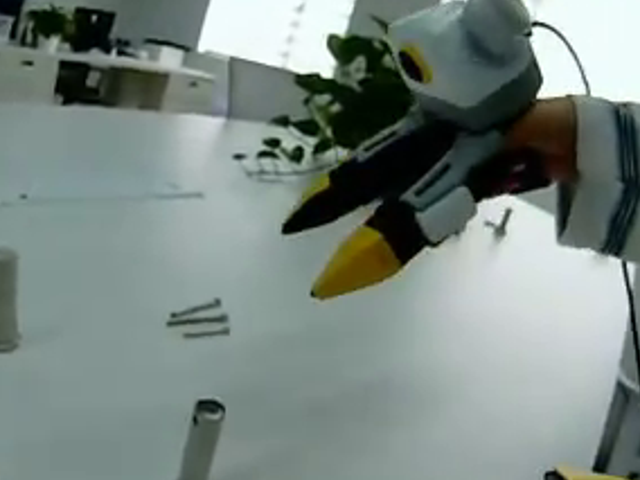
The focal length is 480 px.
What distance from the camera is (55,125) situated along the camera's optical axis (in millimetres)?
785

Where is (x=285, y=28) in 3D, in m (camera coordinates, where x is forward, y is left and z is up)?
(3.455, 0.234, 1.642)

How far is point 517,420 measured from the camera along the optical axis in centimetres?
36.9

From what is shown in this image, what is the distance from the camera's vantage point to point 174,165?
0.742m

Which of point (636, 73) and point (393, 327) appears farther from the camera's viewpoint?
point (636, 73)

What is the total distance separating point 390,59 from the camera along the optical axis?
2.932ft

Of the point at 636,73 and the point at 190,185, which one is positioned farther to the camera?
the point at 636,73

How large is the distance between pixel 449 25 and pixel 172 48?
12.458 ft

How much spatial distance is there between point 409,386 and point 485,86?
0.792 ft

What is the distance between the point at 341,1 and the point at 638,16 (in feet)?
6.568

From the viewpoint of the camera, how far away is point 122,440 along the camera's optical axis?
0.226 m

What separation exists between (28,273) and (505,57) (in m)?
0.373

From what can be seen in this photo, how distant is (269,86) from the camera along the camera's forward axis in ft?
4.953

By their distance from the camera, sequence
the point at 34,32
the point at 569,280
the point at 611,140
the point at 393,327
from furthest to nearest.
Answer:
the point at 34,32, the point at 569,280, the point at 393,327, the point at 611,140

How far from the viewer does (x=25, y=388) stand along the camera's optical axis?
0.230 m

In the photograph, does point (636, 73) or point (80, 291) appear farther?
point (636, 73)

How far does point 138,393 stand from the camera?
0.265 metres

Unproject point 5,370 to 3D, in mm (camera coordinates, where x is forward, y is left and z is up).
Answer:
(236, 188, -78)

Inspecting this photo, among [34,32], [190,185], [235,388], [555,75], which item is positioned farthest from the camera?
[34,32]

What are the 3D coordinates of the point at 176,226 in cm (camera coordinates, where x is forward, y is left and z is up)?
(51.9, 15.9, 1.6)

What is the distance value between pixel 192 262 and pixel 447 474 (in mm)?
298

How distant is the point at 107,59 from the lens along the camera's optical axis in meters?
2.789

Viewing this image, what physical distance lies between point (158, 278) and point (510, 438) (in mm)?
328
